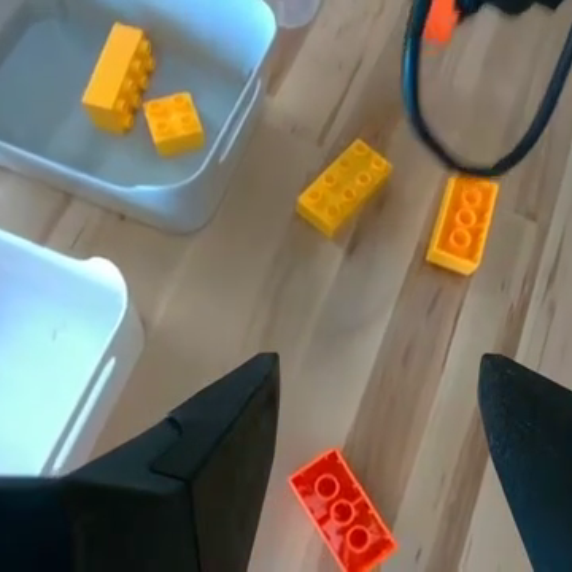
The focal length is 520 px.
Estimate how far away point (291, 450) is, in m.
0.31
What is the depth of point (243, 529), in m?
0.08
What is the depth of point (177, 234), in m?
0.34
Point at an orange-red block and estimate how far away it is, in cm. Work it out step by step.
Position in the image: (340, 509)
Edges: (318, 530), (369, 498)
Span in pixels = sqrt((369 - 318)**2 + (530 - 498)**2) = 60 px
Physical span ~ 3.2 cm
Depth = focal length * physical span / span in pixels = 520 * 3.2 / 60 = 27.7 cm
